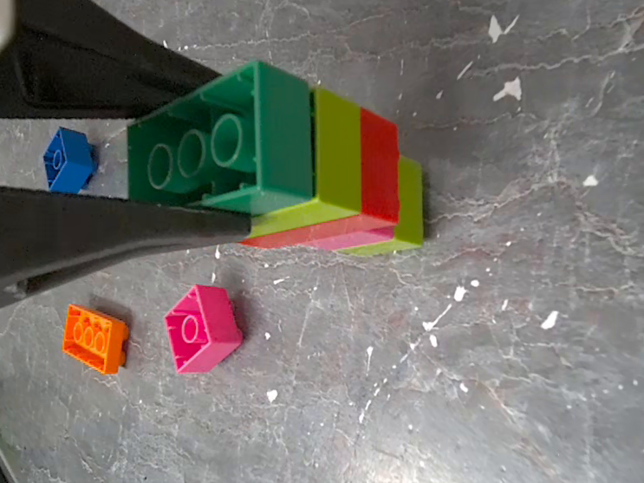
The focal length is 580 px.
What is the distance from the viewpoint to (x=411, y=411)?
22.8 centimetres

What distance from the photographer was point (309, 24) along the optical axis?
0.300 meters

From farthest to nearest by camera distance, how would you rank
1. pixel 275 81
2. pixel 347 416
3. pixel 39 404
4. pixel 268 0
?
1. pixel 39 404
2. pixel 268 0
3. pixel 347 416
4. pixel 275 81

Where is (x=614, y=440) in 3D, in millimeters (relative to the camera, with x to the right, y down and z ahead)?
(93, 59, 174)

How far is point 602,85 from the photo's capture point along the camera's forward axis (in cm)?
19.3

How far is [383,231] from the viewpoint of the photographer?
208 millimetres

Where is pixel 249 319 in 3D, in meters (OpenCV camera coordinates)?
(-0.037, 0.039, 0.304)

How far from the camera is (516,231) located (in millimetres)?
207

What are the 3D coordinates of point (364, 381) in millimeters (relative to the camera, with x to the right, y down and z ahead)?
(19, 57, 247)

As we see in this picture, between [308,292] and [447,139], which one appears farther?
[308,292]

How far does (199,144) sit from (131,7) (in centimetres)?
30.6

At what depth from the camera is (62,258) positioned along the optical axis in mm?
147

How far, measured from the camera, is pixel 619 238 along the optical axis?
0.182 metres

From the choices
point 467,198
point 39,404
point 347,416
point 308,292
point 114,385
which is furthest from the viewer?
point 39,404

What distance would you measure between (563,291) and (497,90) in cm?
7.6

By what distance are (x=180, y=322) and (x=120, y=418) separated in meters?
0.110

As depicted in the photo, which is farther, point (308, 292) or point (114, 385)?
point (114, 385)

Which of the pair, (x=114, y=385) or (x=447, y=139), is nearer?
(x=447, y=139)

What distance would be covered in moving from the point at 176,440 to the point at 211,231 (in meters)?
0.206

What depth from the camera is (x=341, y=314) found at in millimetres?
260

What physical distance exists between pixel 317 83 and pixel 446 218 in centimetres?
10.1

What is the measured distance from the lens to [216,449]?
0.310 meters

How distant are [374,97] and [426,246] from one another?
0.231 ft
